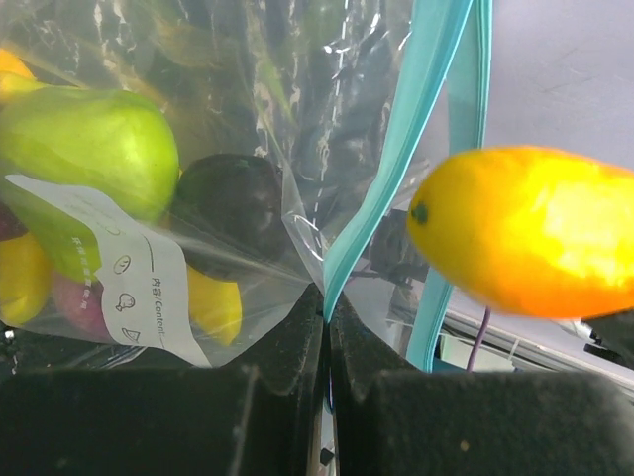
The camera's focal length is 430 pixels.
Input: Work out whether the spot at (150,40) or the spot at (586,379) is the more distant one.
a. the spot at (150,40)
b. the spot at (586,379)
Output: a
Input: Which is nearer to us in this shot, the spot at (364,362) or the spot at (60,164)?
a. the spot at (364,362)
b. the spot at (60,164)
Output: a
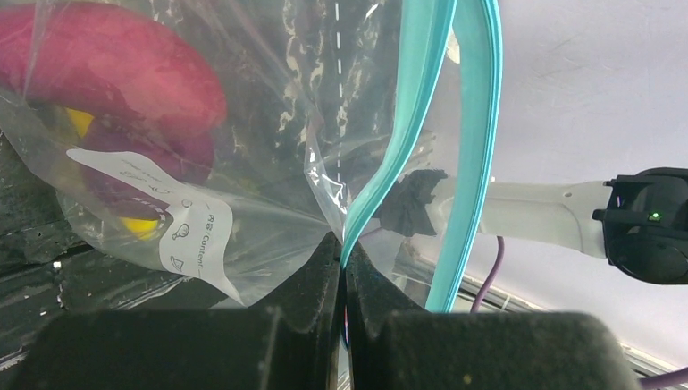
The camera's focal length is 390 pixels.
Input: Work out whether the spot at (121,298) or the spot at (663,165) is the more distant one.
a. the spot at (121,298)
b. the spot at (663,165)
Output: b
